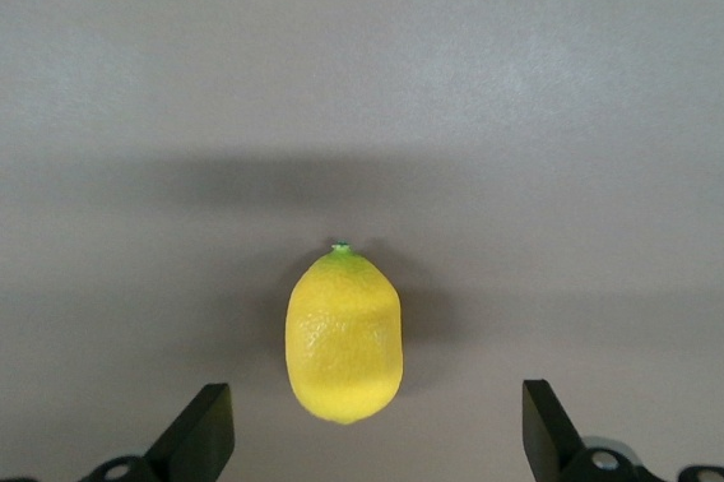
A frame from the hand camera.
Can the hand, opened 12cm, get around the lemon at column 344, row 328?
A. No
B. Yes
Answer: B
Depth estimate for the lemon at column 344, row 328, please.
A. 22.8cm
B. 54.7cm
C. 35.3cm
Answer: A
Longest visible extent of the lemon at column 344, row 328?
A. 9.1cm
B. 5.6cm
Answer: A
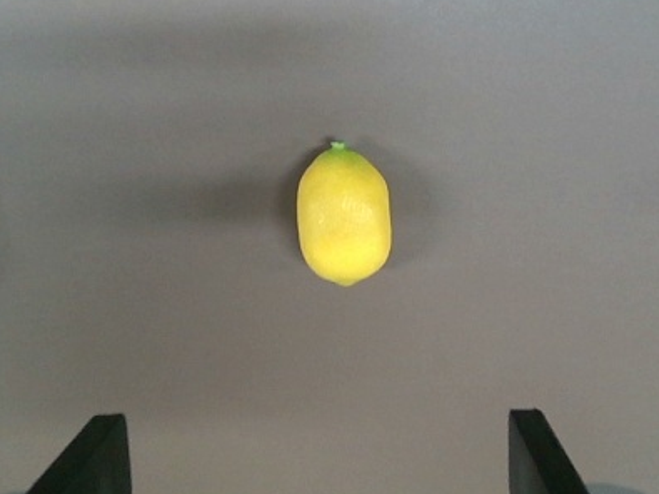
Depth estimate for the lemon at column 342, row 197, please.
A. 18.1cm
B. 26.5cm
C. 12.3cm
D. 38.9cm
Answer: D
